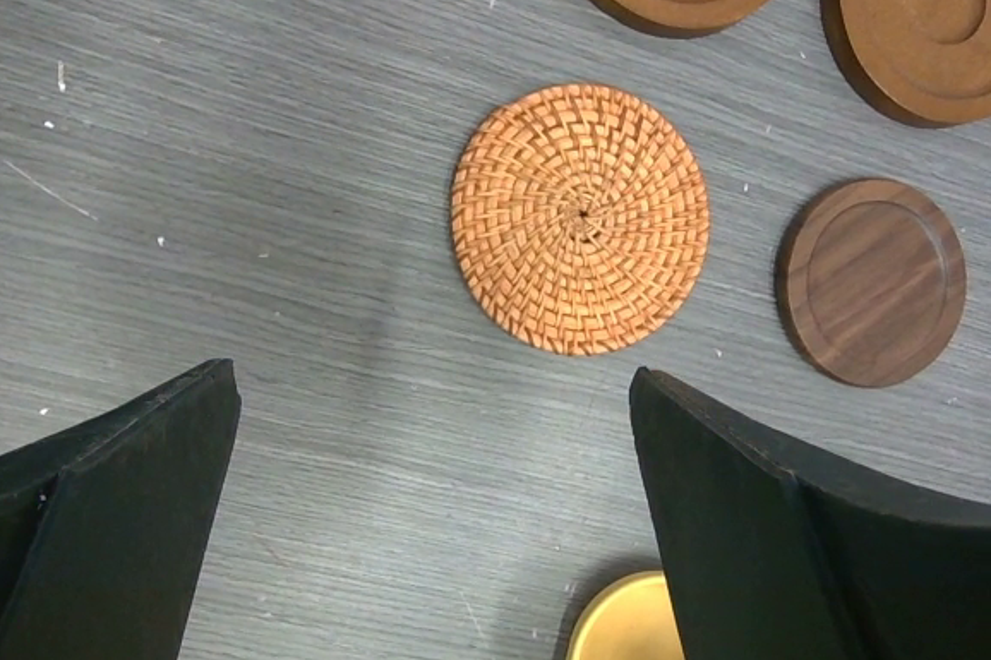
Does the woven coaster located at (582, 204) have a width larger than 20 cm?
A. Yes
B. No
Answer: B. No
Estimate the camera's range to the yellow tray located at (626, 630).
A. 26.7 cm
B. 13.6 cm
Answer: A. 26.7 cm
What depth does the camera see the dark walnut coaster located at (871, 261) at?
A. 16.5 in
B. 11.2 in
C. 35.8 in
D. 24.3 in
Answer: B. 11.2 in
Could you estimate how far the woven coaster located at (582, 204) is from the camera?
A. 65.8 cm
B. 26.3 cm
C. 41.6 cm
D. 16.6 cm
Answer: B. 26.3 cm
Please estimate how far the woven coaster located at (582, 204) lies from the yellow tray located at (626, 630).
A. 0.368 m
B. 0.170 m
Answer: B. 0.170 m
